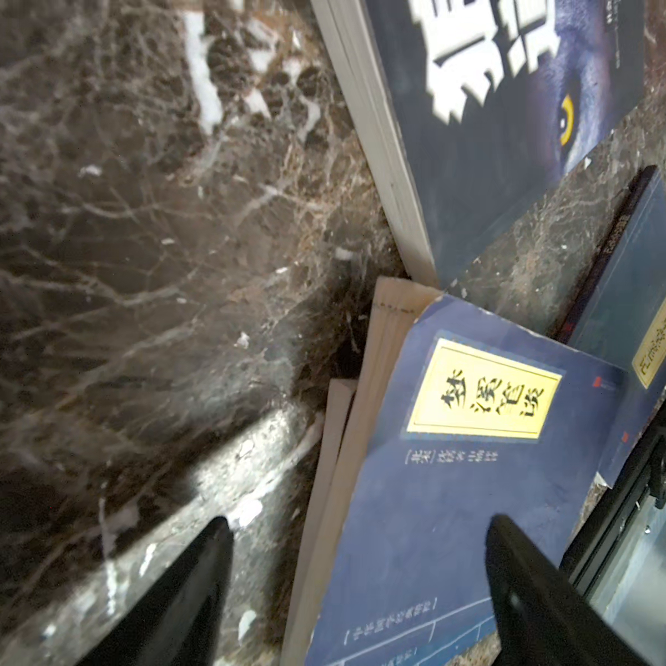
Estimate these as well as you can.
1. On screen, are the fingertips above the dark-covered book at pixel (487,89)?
No.
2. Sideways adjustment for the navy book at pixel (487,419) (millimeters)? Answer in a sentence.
The lateral offset of the navy book at pixel (487,419) from the gripper fingertips is 54 millimeters to the right.
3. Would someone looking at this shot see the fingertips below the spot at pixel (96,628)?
No.
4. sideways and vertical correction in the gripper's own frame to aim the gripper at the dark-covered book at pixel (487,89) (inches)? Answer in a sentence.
The alignment correction needed for the dark-covered book at pixel (487,89) in the end effector's frame is 2.0 inches to the right and 3.8 inches up.
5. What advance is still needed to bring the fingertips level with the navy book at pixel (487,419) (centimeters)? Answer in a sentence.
The fingertips would come level with the navy book at pixel (487,419) after a forward move of 5.5 centimeters.
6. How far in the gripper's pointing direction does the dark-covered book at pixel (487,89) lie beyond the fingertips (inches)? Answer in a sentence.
For the fingertips to be even with the dark-covered book at pixel (487,89), the arm must advance 3.8 inches.
